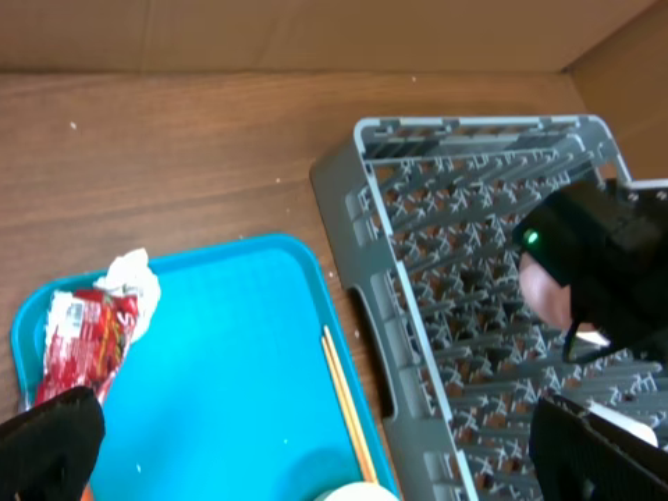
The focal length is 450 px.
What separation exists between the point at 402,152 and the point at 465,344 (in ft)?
0.857

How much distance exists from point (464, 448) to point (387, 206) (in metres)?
0.305

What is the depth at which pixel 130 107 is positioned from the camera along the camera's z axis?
498mm

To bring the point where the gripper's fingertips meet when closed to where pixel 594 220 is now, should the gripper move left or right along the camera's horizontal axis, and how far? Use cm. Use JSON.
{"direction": "right", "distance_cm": 19.2}

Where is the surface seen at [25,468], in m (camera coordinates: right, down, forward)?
(-0.049, 0.035, 0.070)

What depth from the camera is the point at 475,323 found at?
1.970ft

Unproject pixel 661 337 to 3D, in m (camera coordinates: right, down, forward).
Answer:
(0.222, 0.059, 0.312)

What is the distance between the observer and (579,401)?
604mm

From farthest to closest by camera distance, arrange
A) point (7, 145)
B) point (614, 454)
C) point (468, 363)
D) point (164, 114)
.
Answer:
point (468, 363), point (164, 114), point (7, 145), point (614, 454)

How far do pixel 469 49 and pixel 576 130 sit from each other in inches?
8.61

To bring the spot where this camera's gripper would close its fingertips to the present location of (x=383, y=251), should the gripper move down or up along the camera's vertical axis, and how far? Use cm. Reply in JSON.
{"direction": "up", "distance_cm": 3.3}

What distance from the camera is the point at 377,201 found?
48.0 cm

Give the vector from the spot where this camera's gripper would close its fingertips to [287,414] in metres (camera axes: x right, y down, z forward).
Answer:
(-0.044, 0.136, 0.373)

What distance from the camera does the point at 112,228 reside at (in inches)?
17.66

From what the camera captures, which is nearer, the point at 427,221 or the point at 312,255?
the point at 312,255

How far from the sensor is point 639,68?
33.01 inches

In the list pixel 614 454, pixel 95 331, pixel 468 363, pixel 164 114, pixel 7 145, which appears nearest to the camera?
pixel 614 454

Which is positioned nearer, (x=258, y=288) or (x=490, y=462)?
(x=258, y=288)

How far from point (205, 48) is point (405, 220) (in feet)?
1.042

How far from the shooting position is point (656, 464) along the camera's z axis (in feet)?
0.216

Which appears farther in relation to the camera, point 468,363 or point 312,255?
point 468,363

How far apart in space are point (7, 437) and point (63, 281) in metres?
0.382

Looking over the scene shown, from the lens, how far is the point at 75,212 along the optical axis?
0.437 metres

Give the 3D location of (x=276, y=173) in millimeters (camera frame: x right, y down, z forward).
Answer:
(-72, -95, 557)

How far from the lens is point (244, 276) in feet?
1.614

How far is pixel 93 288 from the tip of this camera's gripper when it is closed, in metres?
0.362

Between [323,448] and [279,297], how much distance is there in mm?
167
